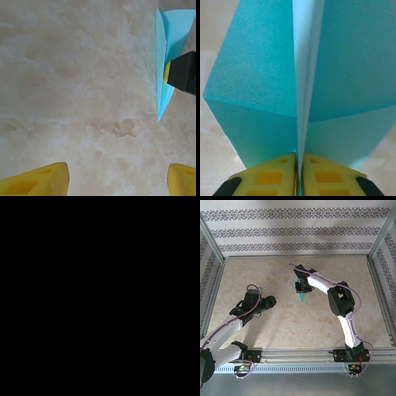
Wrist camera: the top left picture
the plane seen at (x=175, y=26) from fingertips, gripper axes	right 10 cm, then up 7 cm, then forward 28 cm
